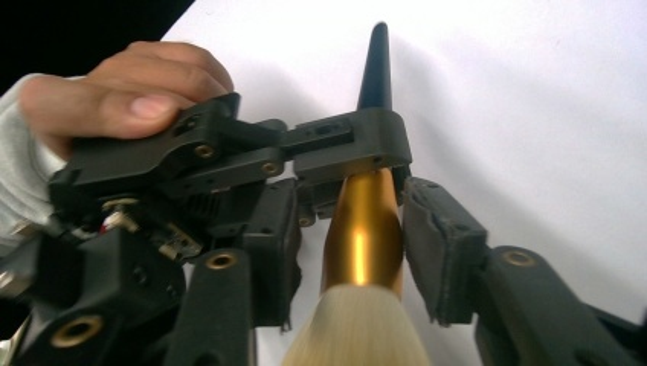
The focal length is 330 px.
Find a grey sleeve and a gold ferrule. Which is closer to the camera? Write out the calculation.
Grey sleeve: at (34, 156), depth ≈ 14.2 cm
Gold ferrule: at (362, 250), depth ≈ 8.3 cm
Comparison: 8.3 < 14.2
Closer: gold ferrule
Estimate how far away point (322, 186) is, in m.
0.11
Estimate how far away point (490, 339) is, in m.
0.06
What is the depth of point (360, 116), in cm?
9.5
